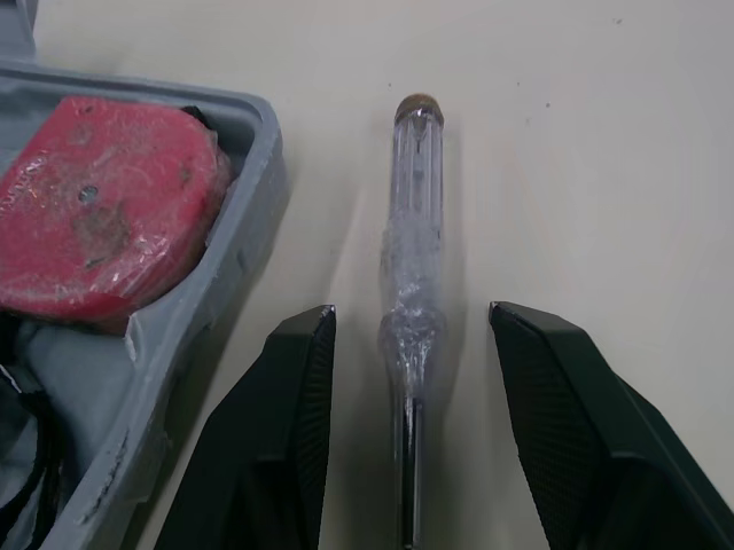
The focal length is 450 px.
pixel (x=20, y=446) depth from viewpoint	90 mm
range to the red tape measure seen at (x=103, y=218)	96 mm
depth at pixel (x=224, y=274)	96 mm
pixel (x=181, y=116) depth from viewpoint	109 mm
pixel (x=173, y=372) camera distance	85 mm
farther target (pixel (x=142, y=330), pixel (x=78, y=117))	pixel (x=78, y=117)
